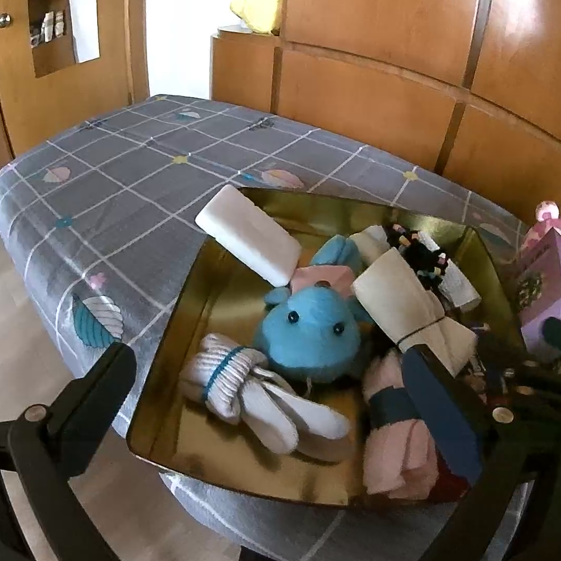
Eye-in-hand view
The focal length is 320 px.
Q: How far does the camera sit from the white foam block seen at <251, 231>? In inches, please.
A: 10.8 in
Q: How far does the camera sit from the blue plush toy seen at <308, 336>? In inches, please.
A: 7.8 in
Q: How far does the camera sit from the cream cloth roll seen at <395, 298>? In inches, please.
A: 8.4 in
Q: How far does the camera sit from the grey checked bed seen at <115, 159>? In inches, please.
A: 18.8 in
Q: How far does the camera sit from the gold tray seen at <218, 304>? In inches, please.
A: 11.0 in
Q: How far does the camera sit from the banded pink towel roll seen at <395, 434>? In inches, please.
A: 6.2 in
